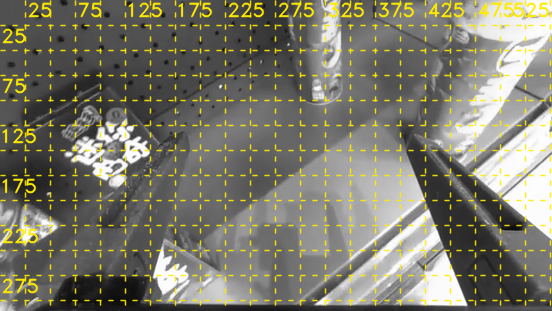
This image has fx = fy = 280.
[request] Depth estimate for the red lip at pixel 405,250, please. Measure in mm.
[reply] 313 millimeters
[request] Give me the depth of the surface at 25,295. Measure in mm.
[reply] 169 millimeters
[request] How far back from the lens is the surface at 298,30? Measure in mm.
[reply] 324 millimeters
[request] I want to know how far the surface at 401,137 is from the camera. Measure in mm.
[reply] 364 millimeters
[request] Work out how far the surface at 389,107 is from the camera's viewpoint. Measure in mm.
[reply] 394 millimeters
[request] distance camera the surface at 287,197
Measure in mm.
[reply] 348 millimeters
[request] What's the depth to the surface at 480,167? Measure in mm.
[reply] 326 millimeters
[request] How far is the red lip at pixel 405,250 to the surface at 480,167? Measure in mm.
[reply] 131 millimeters
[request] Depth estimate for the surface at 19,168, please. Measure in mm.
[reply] 330 millimeters
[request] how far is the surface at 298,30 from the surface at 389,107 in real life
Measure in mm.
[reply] 167 millimeters
